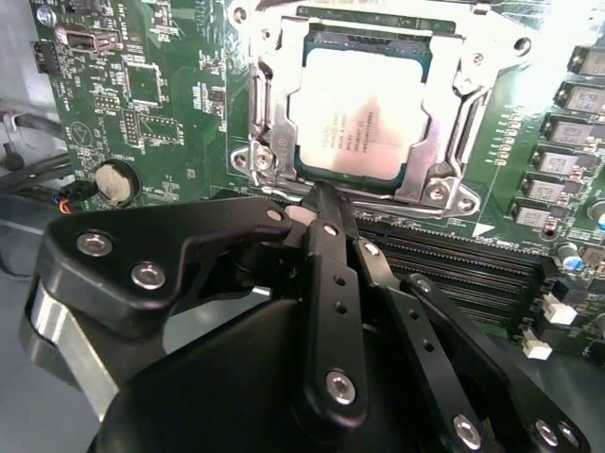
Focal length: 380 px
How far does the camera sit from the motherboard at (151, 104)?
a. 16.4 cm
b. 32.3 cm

a

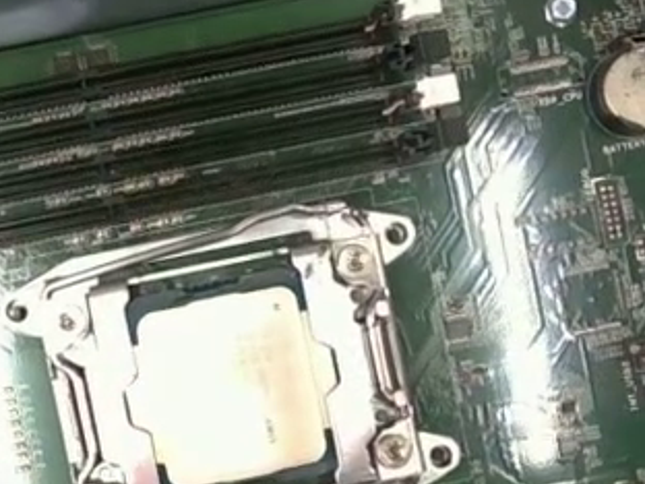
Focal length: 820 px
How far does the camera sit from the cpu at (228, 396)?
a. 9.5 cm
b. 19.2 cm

b

